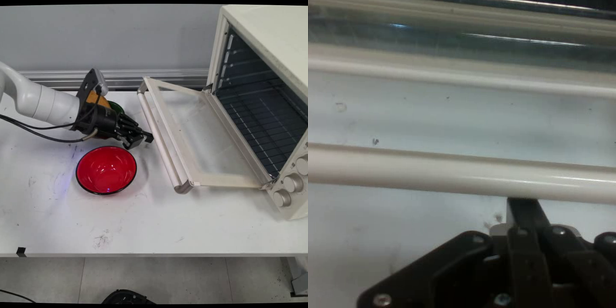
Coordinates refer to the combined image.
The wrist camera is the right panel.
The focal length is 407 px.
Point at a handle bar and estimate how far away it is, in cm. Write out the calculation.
Position in the image: (456, 173)
Opposite edges: (453, 192), (456, 156)
Apparent size = sqrt((456 - 453)^2 + (192 - 156)^2) = 36 px
Physical size ≈ 1.7 cm
Depth = focal length * physical size / apparent size = 407 * 1.7 / 36 = 19.2 cm
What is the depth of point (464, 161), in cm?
18.9
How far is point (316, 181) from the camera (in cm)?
18.4
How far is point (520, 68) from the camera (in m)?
0.188
